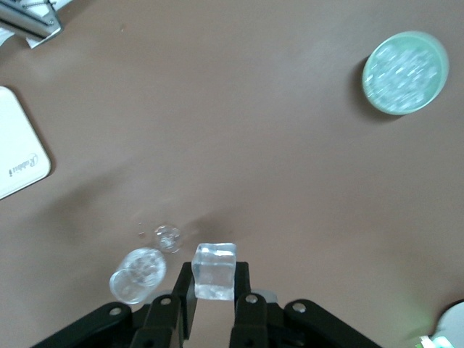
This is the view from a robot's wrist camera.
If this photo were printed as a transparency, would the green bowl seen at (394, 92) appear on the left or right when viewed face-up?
right
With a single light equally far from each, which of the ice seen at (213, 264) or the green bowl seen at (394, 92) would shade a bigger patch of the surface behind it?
the green bowl
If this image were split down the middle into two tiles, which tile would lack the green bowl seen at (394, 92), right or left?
left
